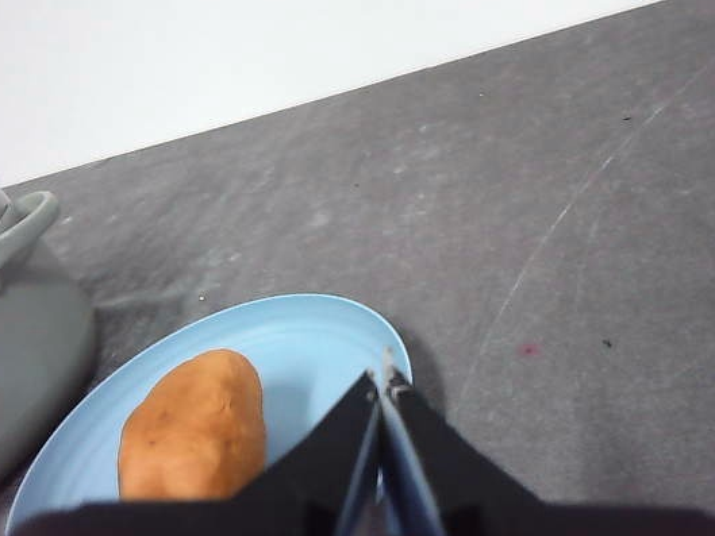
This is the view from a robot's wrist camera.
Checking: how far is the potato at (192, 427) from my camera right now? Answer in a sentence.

The range from the camera to the potato at (192, 427) is 0.252 m.

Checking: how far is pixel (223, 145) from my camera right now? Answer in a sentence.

The range from the camera to pixel (223, 145) is 0.755 m.

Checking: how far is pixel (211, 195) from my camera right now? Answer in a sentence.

The range from the camera to pixel (211, 195) is 0.626 m.

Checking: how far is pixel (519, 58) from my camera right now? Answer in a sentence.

The range from the camera to pixel (519, 58) is 0.655 m.

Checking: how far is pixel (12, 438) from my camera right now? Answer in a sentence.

The range from the camera to pixel (12, 438) is 0.331 m.

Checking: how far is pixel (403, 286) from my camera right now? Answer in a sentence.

The range from the camera to pixel (403, 286) is 0.381 m.

